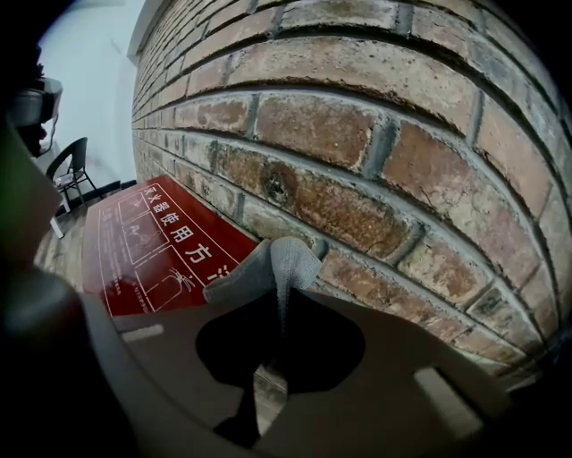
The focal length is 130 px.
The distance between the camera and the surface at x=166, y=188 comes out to 8 inches.
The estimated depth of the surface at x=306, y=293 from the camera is 3 inches.
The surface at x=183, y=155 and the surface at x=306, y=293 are 12 inches apart.
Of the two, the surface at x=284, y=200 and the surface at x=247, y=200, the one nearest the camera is the surface at x=284, y=200.
